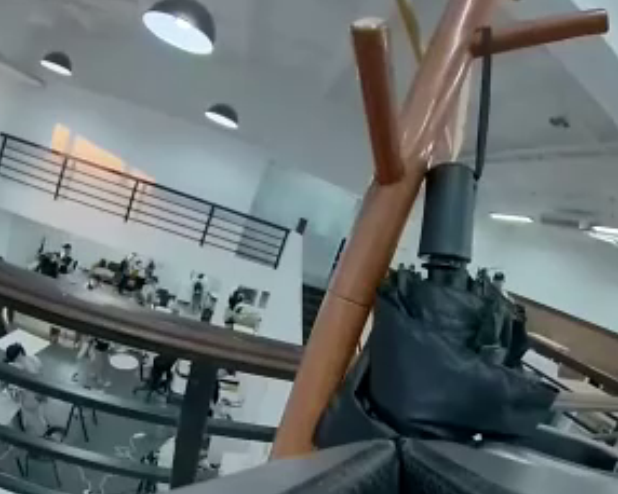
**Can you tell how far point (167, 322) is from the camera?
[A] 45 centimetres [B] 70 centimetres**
B

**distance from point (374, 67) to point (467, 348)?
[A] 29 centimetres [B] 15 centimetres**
B

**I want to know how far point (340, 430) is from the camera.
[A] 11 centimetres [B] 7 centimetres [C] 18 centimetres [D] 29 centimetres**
C

